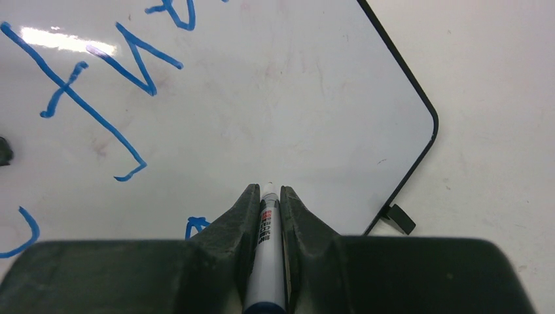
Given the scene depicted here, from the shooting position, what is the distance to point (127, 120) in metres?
0.16

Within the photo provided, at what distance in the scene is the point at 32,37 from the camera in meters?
0.13

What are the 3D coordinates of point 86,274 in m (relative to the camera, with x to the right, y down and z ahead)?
(-0.021, 0.013, 0.031)

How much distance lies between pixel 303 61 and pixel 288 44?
15 millimetres

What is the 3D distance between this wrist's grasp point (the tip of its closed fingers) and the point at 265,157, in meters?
0.05

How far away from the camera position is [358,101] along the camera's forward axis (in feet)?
0.71

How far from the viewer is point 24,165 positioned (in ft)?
0.47

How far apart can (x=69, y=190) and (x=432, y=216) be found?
11.43 inches

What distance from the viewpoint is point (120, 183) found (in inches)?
6.49

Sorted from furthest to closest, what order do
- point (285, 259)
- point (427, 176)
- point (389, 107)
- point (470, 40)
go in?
point (470, 40), point (427, 176), point (389, 107), point (285, 259)

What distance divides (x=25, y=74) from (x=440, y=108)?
0.34 meters

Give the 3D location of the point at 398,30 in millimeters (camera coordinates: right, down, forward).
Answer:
(150, -155, 344)

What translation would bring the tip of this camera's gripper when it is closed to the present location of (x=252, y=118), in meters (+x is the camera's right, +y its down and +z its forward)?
(-0.012, -0.043, 0.038)

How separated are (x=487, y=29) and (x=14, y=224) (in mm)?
445

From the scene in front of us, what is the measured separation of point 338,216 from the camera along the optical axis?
0.785 ft

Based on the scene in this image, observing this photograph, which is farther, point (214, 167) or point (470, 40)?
point (470, 40)

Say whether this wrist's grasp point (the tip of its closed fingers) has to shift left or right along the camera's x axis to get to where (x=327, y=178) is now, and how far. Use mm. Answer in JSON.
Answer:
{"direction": "right", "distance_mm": 44}

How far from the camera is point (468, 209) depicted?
10.36 inches

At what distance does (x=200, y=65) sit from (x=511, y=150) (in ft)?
0.96

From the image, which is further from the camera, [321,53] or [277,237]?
[321,53]

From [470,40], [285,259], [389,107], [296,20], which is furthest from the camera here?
[470,40]

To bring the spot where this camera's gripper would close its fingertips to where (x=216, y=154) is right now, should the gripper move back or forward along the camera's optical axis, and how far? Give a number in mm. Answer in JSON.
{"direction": "forward", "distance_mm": 34}

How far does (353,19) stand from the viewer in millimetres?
197

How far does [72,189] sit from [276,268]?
137 mm

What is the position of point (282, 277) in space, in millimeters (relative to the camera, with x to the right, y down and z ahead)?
(2, 33, 77)

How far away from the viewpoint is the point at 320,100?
20.4 centimetres

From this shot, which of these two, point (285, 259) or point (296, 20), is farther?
point (296, 20)
